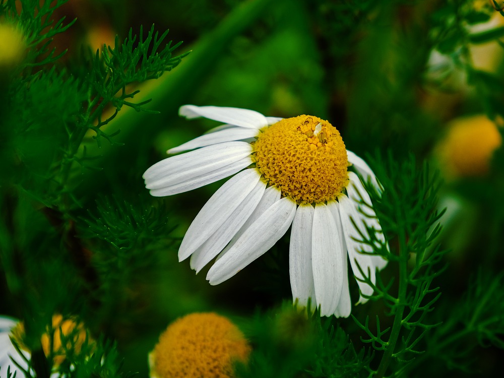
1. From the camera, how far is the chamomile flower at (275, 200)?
4 in
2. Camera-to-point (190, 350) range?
4 in
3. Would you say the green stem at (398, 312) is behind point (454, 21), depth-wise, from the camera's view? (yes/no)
no
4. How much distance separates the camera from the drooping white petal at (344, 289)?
4 in
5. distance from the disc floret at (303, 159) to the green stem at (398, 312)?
1 in
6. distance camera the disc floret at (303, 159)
4 in
